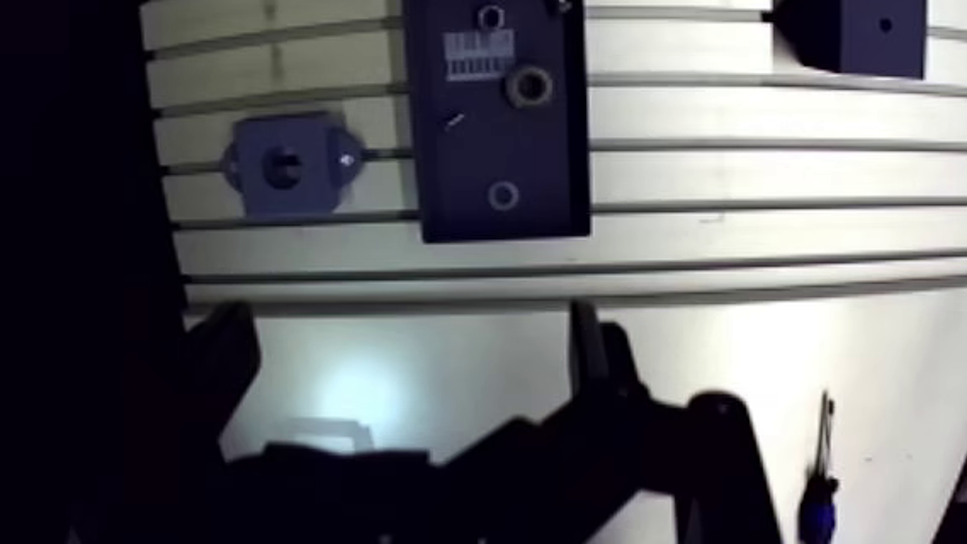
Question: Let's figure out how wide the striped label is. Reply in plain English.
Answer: Side to side, the width of the striped label is about 1.3 in.

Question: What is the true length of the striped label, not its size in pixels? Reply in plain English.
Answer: The length of the striped label is about 1.9 in.

